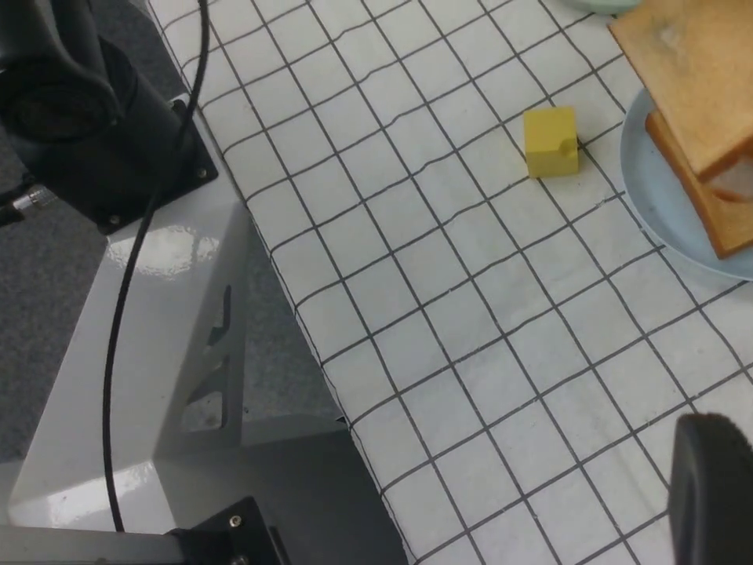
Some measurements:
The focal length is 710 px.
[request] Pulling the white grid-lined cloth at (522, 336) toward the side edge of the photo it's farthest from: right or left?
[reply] left
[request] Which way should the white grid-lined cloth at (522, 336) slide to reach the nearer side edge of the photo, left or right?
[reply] right
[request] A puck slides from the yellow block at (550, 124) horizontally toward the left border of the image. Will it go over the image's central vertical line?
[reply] yes
